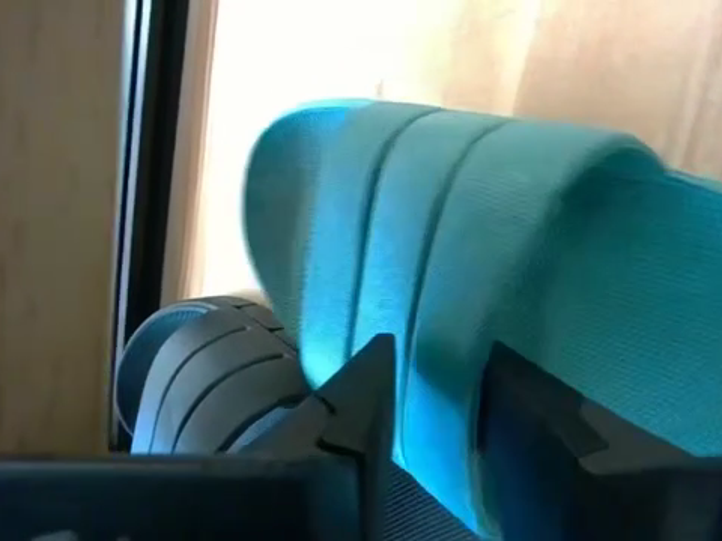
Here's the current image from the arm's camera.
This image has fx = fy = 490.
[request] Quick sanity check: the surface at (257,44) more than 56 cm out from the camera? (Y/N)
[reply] N
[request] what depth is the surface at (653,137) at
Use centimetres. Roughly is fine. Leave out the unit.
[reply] 13
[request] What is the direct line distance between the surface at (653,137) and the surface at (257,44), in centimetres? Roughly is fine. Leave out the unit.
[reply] 17
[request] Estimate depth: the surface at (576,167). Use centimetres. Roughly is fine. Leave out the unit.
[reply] 8
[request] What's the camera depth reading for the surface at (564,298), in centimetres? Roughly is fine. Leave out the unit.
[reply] 10
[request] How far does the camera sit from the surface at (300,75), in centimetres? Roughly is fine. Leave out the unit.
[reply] 21
